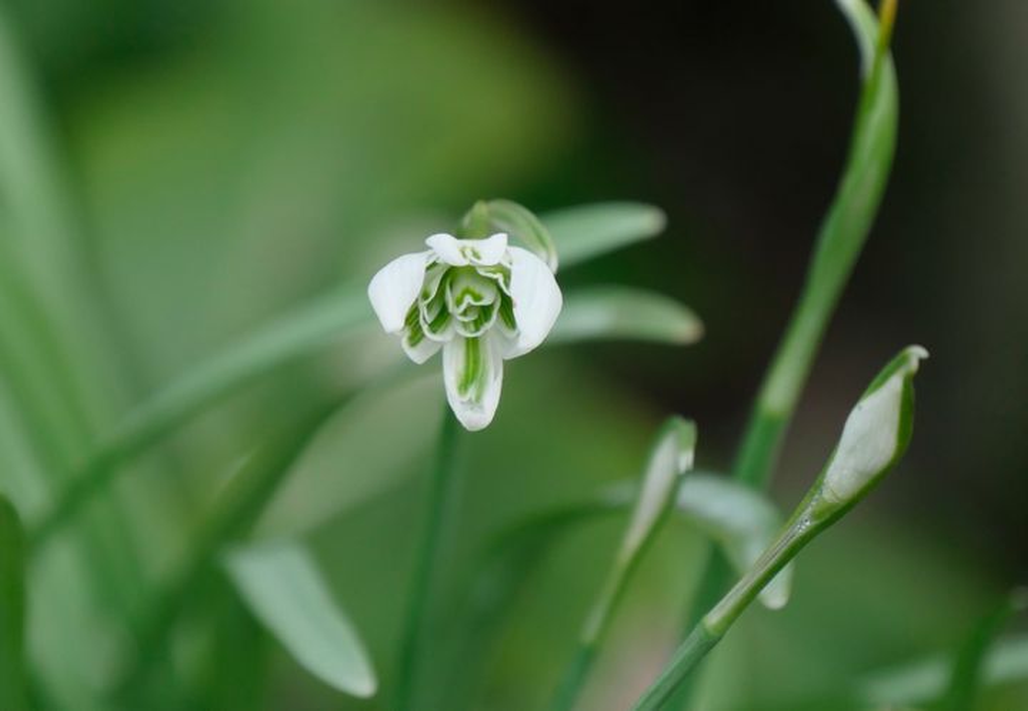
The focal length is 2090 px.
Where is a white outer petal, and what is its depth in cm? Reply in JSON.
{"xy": [533, 299], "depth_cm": 27.5}
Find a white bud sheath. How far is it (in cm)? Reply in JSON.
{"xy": [871, 434], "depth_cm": 26.6}
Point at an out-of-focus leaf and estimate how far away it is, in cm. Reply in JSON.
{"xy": [210, 391], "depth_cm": 38.7}
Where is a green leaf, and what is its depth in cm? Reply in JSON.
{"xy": [223, 533], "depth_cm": 39.8}
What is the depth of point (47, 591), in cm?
43.8
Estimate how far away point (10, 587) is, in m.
0.325
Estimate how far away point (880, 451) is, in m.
0.266
